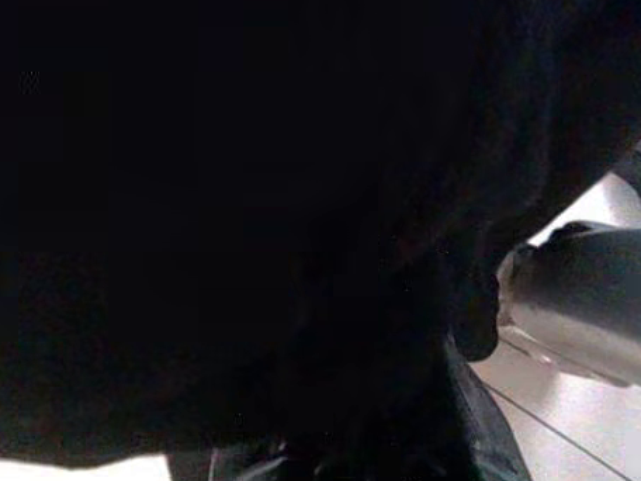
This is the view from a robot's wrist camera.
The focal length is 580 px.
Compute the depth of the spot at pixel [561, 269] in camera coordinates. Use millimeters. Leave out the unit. 299
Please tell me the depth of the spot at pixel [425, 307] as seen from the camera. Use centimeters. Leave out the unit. 6.4
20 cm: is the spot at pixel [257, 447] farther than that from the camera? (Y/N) N.
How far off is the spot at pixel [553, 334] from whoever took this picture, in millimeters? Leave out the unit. 291
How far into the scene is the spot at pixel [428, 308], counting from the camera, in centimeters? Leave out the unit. 6.4
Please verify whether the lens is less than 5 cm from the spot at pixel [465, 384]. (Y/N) N.
